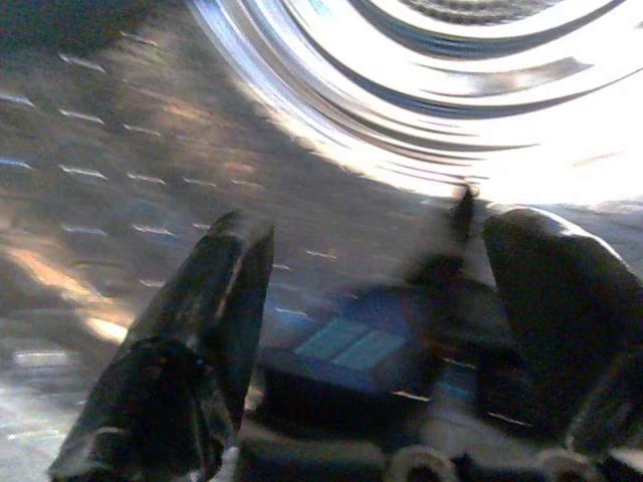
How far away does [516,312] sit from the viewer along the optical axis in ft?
0.28

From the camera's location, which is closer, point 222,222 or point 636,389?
point 636,389

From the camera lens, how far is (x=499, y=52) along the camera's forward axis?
43.8 cm

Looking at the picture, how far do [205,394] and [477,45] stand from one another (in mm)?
480

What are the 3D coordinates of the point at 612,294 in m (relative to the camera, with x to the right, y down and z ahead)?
(0.045, 0.009, 0.062)

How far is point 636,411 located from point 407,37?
461 millimetres

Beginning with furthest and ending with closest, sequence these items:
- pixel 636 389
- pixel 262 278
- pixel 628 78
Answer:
1. pixel 628 78
2. pixel 262 278
3. pixel 636 389

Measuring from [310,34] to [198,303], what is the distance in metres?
0.44

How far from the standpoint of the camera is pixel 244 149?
1.287 ft

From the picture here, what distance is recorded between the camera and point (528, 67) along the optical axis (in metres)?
0.44

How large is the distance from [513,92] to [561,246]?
0.45 metres

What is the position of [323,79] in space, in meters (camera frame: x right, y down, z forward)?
(0.002, -0.175, 0.452)

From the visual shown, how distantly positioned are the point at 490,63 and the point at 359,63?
14.5cm

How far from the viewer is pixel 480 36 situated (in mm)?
434

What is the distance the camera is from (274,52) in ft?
1.43

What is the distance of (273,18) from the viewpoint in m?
0.42

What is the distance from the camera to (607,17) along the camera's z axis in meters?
0.40

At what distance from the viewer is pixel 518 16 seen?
1.378ft

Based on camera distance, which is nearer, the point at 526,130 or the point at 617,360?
the point at 617,360

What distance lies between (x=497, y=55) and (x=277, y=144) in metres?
0.26

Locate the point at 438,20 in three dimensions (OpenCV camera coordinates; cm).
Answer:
(12.7, -23.2, 43.4)

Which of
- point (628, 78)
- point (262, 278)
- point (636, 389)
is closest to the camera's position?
point (636, 389)

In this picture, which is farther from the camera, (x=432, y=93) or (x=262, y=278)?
(x=432, y=93)
